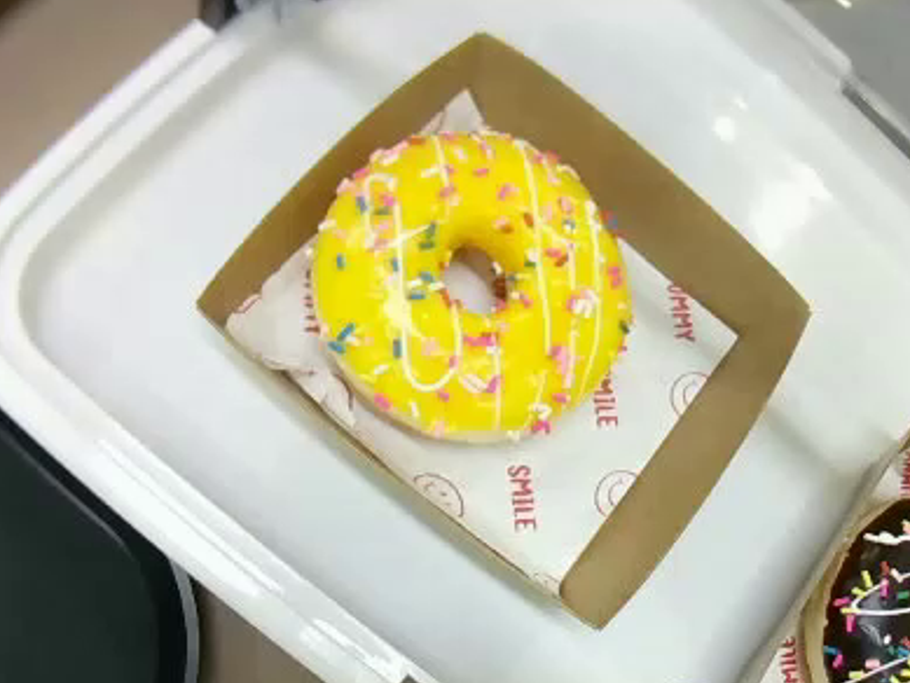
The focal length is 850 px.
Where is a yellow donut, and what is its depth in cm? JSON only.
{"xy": [457, 373], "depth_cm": 22.3}
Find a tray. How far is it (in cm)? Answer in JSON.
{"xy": [125, 218], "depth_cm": 23.5}
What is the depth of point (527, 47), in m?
0.289
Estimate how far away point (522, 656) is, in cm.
24.6
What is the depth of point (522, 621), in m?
0.249
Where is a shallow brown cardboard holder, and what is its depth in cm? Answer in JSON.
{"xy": [670, 225], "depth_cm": 26.6}
